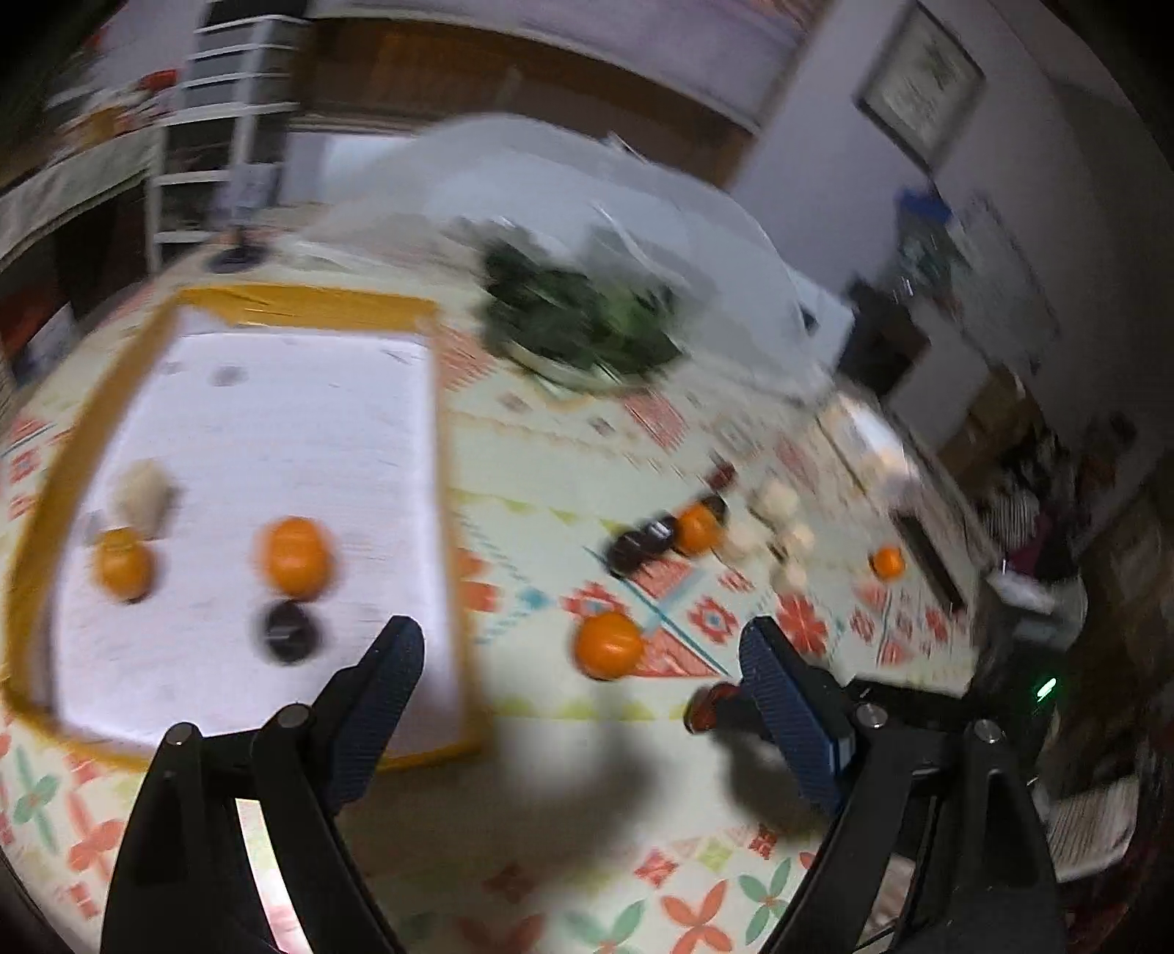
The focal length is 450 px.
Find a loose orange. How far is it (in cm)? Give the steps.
Position in the image: (610, 646)
Opposite edges: (573, 659), (643, 632)
Span in the image = √((643 − 573)² + (659 − 632)²) = 75 px
Real span ≈ 3.5 cm
Distance from the camera = focal length × real span ÷ span in the image = 450 × 3.5 ÷ 75 = 21.0 cm
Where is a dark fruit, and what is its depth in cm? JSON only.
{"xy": [286, 631], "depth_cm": 14.4}
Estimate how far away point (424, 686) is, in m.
0.174
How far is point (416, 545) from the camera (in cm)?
21.8
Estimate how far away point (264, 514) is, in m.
0.191
